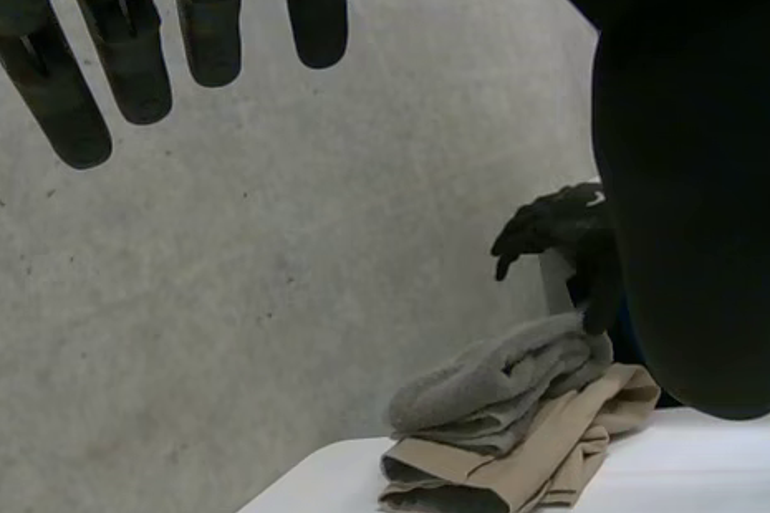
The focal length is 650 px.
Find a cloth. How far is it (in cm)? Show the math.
Position in the image: (442, 482)
Edge pixels: (383, 509), (648, 416)
Size in pixels = sqrt((648 - 383)**2 + (509 - 416)**2) = 281 px
Real size ~ 27.5 cm
Distance from the camera = focal length * real size / size in pixels = 650 * 27.5 / 281 = 63.6 cm
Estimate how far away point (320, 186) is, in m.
1.087
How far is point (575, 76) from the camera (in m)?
2.170
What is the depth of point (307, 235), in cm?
103.9
